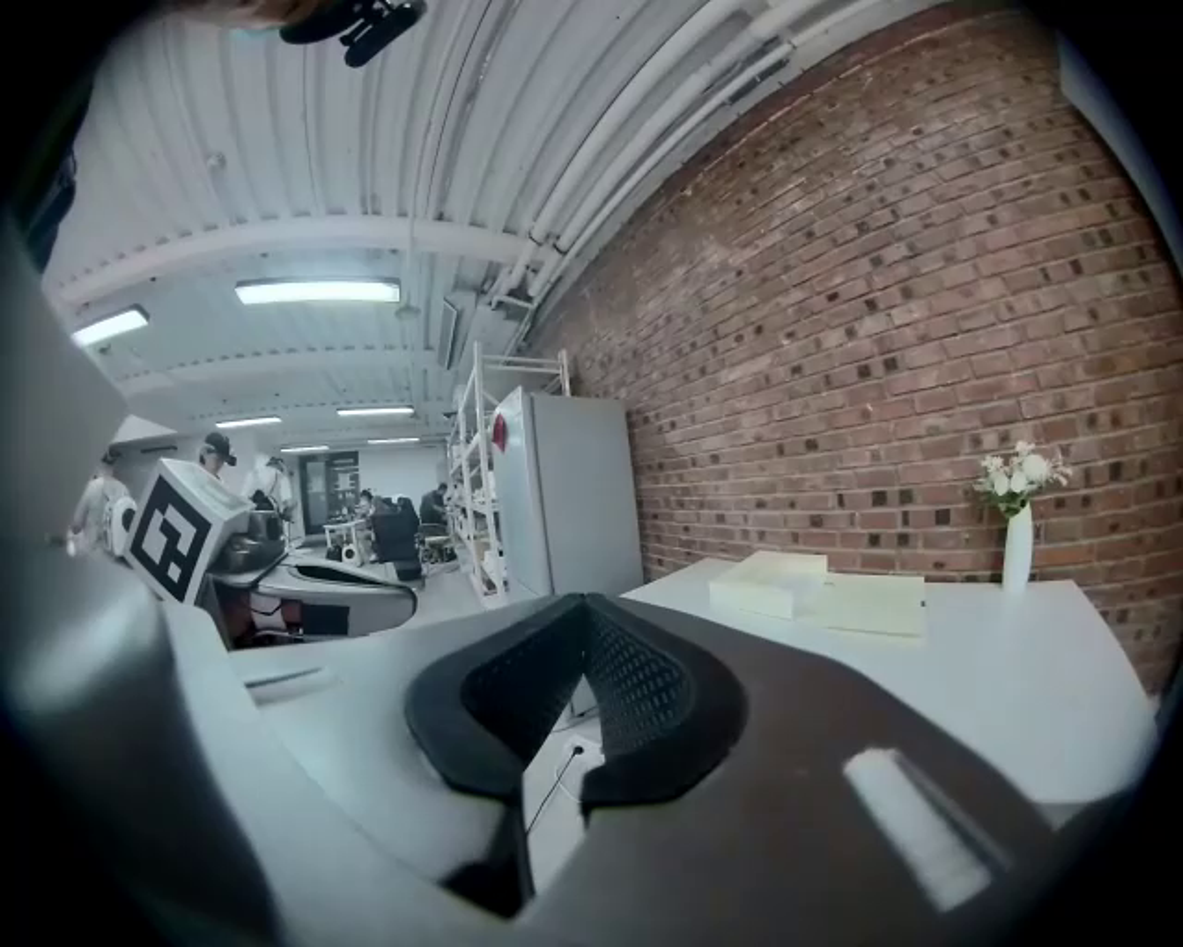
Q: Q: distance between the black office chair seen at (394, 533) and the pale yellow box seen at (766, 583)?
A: ~3618 mm
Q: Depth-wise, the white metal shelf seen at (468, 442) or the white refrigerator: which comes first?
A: the white refrigerator
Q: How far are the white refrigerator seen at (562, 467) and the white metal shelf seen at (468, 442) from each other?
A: ~1531 mm
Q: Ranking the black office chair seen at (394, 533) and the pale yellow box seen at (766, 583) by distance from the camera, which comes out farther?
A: the black office chair
